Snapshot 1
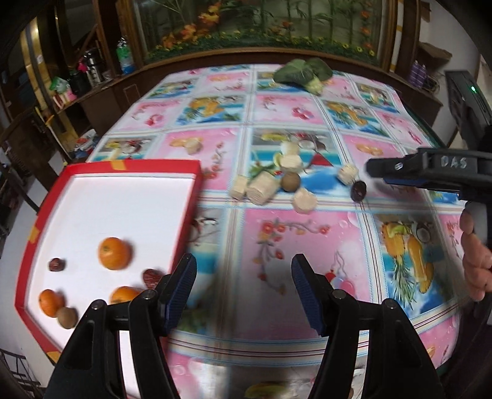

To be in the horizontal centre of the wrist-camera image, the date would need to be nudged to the left.
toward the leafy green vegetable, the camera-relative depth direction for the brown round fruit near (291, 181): farther
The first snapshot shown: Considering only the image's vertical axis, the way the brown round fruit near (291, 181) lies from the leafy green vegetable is down.
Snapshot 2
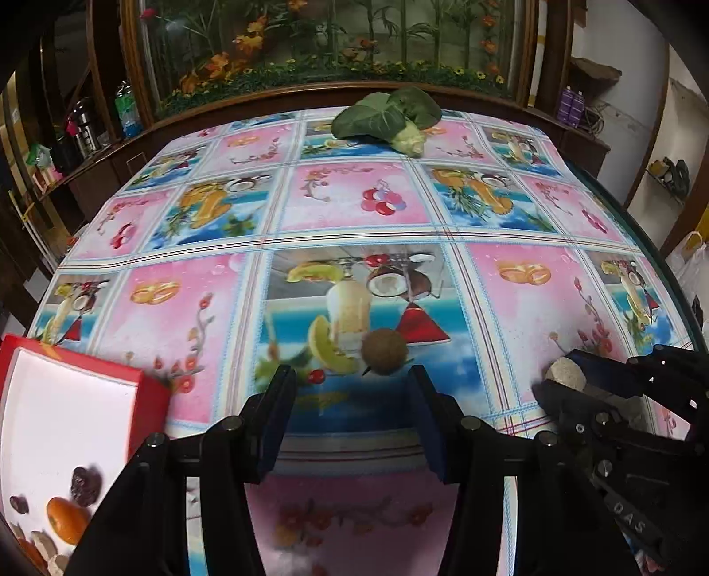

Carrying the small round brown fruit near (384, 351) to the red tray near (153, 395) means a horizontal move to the left in the frame.
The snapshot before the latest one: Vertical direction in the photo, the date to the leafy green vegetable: up.
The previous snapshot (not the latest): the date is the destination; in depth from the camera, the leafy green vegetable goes closer
